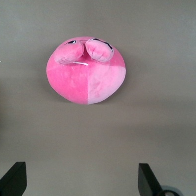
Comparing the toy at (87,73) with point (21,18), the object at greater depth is point (21,18).
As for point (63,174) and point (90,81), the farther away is point (63,174).
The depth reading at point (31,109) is 53.2 centimeters.
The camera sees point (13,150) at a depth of 56.2 centimeters.
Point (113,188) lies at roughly 59.5 centimeters from the camera.
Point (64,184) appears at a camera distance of 59.2 centimeters.
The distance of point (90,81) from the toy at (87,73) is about 1.8 centimeters.
